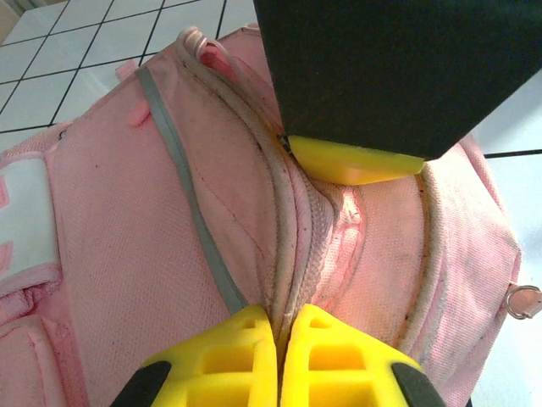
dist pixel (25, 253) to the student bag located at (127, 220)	0.077 m
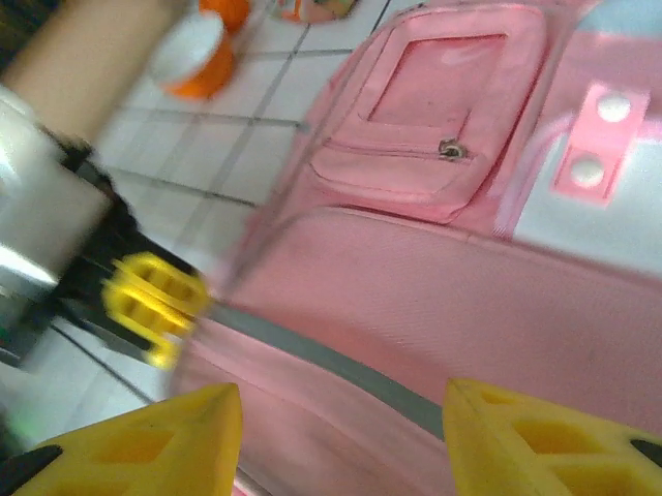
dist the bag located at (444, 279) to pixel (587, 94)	0.116 m
